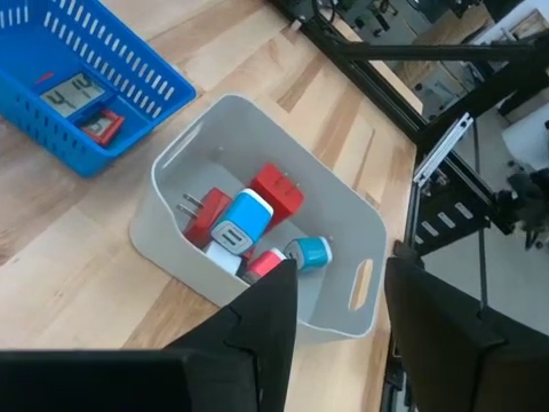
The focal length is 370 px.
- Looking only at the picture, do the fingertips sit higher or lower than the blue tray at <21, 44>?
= Lower.
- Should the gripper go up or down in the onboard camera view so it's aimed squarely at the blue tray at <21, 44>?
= up
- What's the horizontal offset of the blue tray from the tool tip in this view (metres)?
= 0.247 left
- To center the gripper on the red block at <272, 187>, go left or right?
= left
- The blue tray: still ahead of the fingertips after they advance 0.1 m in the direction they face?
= Yep.
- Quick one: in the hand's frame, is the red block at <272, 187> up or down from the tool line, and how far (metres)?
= 0.037 down
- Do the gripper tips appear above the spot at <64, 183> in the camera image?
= Nope.
